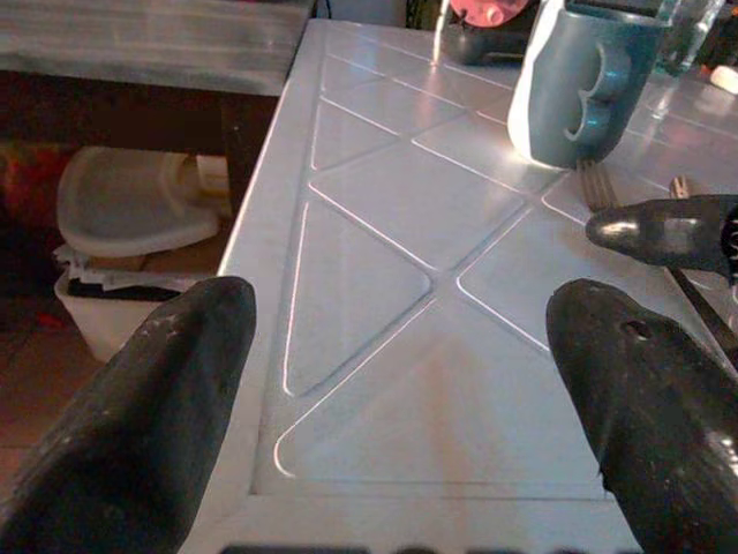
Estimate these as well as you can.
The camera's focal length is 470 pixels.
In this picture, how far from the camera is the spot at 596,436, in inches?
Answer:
3.1 inches
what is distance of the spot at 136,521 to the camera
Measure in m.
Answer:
0.059 metres
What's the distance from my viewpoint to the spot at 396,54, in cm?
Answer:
49.7 centimetres
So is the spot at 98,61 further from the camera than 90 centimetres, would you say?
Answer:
no
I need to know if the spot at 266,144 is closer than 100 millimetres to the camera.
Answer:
no
